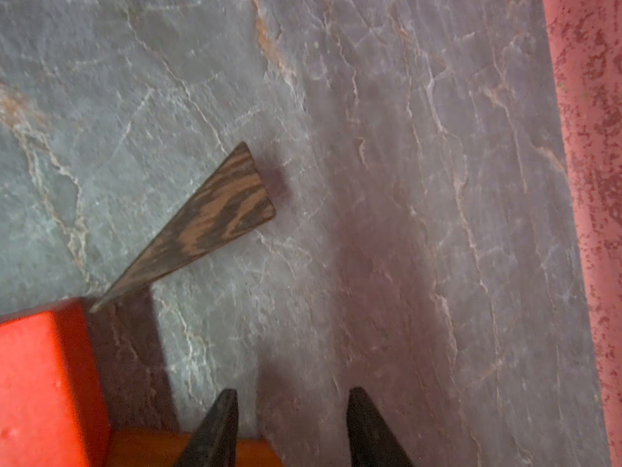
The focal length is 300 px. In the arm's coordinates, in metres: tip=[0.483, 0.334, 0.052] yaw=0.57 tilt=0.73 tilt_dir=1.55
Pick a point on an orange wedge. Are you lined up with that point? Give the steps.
Orange wedge: pixel (143, 463)
Spot straight below the gripper: (255, 379)
Gap right in the image ~ -0.041 m
Gap up in the image ~ -0.013 m
Image right, in the arm's axes = (cos(yaw), sin(yaw)) = (cos(0.57), sin(0.57)) = (0.842, 0.540)
Image up, in the arm's axes = (-sin(yaw), cos(yaw)) = (-0.540, 0.842)
Move = gap right * image right + gap up * image up = -0.041 * (0.842, 0.540) + (-0.013) * (-0.540, 0.842) = (-0.028, -0.033) m
Goal = tip + move = (0.483, 0.334) + (-0.028, -0.033) = (0.455, 0.301) m
Length of the move = sqrt((-0.028)**2 + (-0.033)**2) = 0.043 m
Lined up (within 0.02 m)? 0.043 >= 0.02, so no
